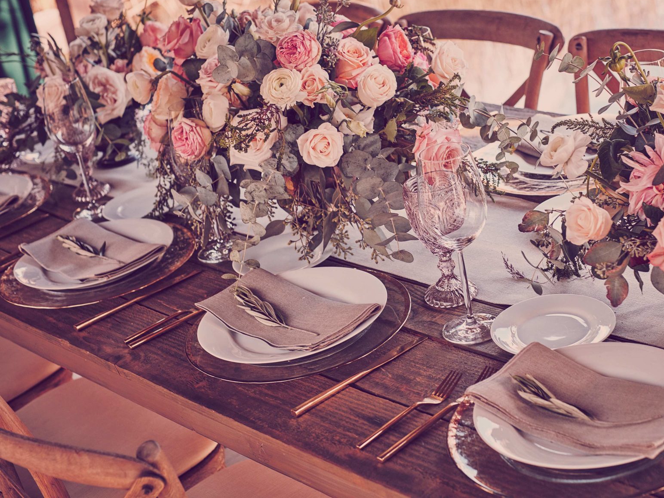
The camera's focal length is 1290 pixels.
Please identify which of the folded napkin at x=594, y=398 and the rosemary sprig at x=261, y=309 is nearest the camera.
the folded napkin
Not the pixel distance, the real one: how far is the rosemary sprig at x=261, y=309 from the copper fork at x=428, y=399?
approx. 27.9 centimeters
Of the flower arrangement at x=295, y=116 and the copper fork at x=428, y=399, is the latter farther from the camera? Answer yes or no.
no
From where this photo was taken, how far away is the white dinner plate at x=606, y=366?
approx. 131.2 centimeters
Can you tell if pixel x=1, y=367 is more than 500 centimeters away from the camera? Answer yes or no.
no
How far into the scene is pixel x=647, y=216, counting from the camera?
approx. 132.2 centimeters
